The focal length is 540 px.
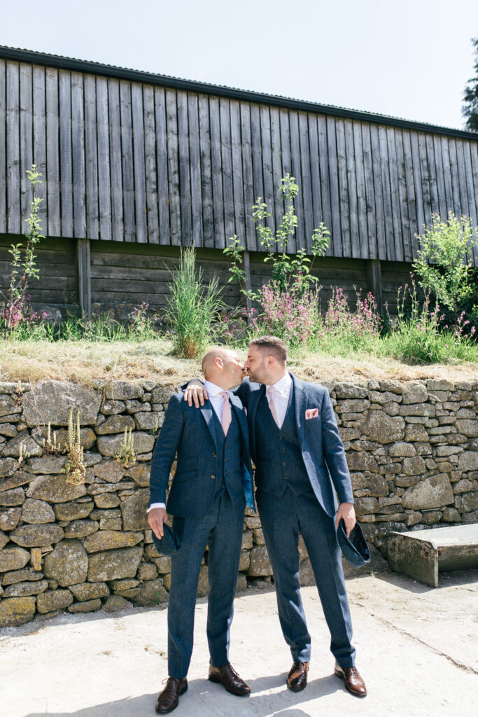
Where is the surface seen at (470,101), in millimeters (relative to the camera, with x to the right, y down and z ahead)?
(9148, -10129, 21438)

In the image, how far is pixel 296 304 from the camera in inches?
293

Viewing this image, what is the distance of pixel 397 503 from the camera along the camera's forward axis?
17.6 ft

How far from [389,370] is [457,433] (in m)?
0.96

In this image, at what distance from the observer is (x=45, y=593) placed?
157 inches

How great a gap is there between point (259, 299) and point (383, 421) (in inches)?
108

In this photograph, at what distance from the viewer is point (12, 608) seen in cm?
388

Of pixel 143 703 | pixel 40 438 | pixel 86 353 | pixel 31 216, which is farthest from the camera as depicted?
pixel 31 216

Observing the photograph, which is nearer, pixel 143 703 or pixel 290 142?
pixel 143 703

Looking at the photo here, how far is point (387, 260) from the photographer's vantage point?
31.3 feet

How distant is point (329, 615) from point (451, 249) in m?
7.17

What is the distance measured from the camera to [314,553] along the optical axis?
3.09m

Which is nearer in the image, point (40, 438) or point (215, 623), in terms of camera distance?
point (215, 623)

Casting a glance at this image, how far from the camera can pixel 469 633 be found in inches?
146

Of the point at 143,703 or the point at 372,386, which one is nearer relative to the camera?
the point at 143,703

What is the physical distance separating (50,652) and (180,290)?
11.8 ft

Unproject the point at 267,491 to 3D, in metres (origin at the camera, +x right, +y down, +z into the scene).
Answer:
(0.17, 0.77, 3.17)

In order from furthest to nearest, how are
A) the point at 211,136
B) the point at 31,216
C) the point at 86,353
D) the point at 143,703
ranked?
the point at 211,136 > the point at 31,216 > the point at 86,353 > the point at 143,703

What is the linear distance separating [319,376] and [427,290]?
512cm

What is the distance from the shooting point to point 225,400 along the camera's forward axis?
10.7 ft

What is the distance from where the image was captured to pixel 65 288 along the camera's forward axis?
25.7 ft

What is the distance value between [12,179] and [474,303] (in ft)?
22.8

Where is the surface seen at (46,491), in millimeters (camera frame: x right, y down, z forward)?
(-1446, 1002, 4078)
